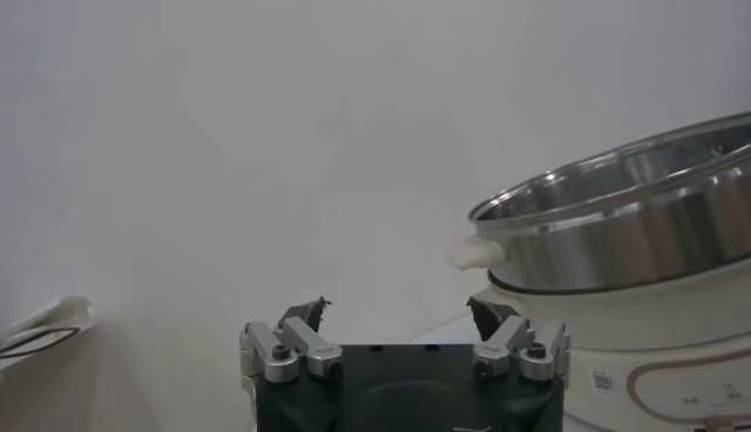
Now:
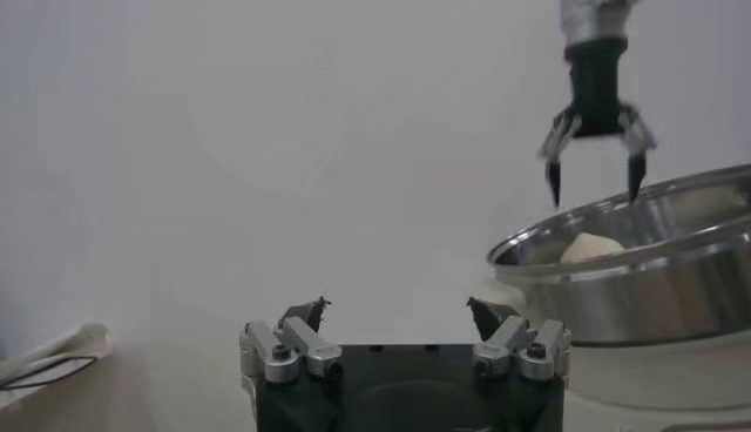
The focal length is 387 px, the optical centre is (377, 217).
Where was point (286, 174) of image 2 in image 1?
[267, 140]
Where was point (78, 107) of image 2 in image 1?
[42, 72]
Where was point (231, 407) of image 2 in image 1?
[219, 375]
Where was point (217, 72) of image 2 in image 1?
[190, 34]
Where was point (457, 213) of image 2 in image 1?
[439, 177]
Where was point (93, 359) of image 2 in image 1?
[75, 330]
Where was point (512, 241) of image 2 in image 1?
[493, 201]
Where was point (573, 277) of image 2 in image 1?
[550, 227]
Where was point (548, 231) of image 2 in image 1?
[529, 191]
